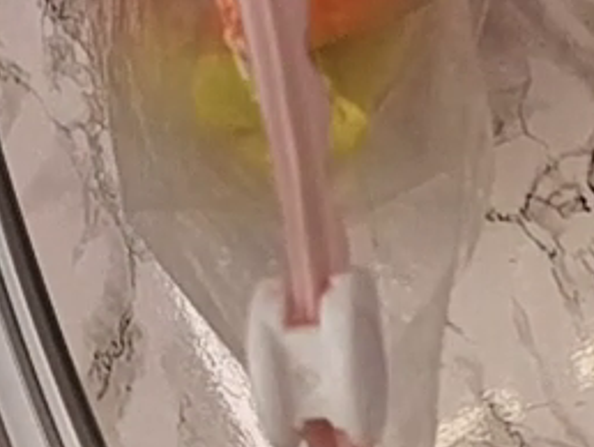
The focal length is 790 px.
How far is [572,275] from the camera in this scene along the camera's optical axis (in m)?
0.299

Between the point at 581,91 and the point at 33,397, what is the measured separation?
0.934 ft

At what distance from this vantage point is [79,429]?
352 millimetres

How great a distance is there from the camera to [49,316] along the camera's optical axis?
0.367 m

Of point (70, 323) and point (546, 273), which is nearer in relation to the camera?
point (546, 273)

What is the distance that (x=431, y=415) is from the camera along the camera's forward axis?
0.301 meters

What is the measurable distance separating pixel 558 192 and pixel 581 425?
9.3 cm

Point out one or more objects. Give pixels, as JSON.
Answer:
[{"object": "zipper", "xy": [265, 26]}, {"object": "white slider", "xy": [311, 358]}]

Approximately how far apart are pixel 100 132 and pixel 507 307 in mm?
208

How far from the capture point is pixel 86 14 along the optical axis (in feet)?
1.297

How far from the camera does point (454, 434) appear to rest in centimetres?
30.1

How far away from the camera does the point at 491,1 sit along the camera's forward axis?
32.9 cm

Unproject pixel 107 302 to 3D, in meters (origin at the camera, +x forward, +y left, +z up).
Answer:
(0.359, 0.087, -0.037)

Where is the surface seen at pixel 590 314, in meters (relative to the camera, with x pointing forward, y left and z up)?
(0.294, -0.113, -0.037)

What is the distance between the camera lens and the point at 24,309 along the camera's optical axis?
1.223ft

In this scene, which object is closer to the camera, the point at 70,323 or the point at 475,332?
the point at 475,332

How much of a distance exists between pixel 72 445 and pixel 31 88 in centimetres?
18.1

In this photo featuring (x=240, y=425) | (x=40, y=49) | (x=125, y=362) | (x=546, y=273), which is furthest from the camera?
(x=40, y=49)
